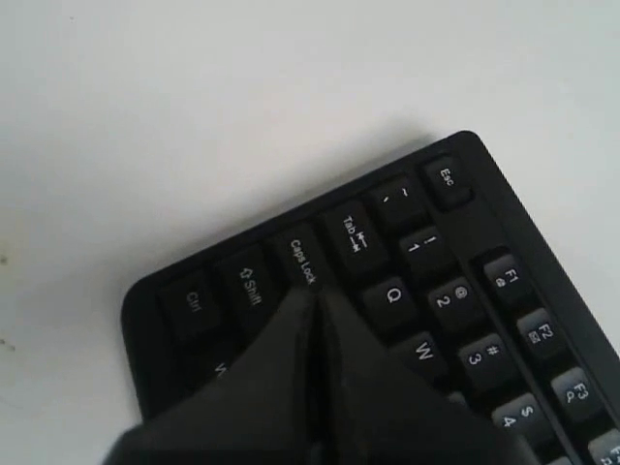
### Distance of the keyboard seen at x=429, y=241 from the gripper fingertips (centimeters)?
Approximately 6.0 cm

